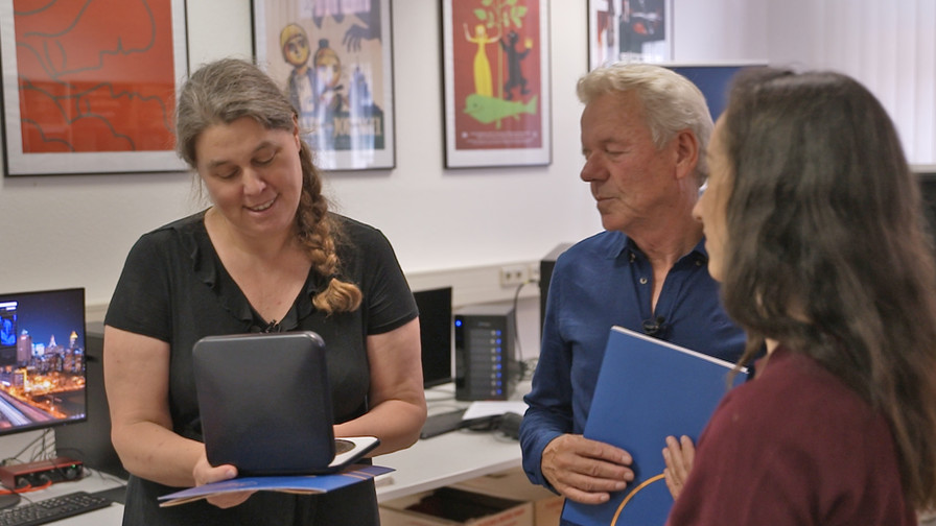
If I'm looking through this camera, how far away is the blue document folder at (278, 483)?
roughly 199.6 centimetres

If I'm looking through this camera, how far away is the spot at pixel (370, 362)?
roughly 239.5 centimetres

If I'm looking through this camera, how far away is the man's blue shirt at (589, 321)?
roughly 235.5 centimetres

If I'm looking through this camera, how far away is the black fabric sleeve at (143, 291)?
roughly 229.0 centimetres

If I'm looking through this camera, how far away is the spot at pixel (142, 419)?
roughly 227.4 centimetres

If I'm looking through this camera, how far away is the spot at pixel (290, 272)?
roughly 238.5 centimetres

